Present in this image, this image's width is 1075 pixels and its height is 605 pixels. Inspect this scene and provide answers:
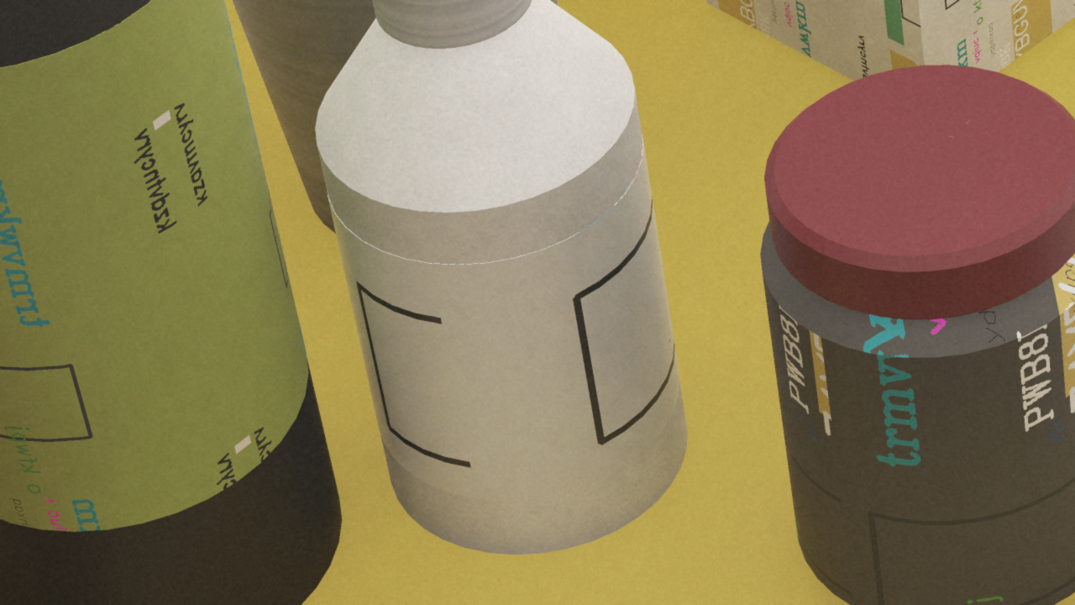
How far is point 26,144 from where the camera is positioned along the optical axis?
723 millimetres

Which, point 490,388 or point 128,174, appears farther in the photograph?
point 490,388

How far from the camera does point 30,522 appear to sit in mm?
786

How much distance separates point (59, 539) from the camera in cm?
78.7

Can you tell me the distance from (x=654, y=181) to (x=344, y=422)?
96 millimetres

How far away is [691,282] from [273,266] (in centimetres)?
12.5

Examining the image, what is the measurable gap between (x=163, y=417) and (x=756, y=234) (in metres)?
0.169

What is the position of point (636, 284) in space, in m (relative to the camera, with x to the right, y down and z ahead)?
(0.019, -0.003, 0.794)

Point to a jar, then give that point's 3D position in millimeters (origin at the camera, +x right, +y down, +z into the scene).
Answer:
[928, 336], at (70, 6, 736)

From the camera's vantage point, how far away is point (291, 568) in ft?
2.663

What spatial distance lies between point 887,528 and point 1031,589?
0.032 metres

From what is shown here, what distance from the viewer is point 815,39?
3.029 feet

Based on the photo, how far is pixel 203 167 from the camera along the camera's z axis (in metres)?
0.749

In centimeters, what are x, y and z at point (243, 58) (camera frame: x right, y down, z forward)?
(-6.8, -5.7, 96.0)

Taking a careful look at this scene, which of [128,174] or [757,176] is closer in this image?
[128,174]

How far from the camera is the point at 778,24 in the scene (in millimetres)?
931

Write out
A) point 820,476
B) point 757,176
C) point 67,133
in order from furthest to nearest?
point 757,176
point 820,476
point 67,133

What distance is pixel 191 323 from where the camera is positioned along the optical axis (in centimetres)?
76.2
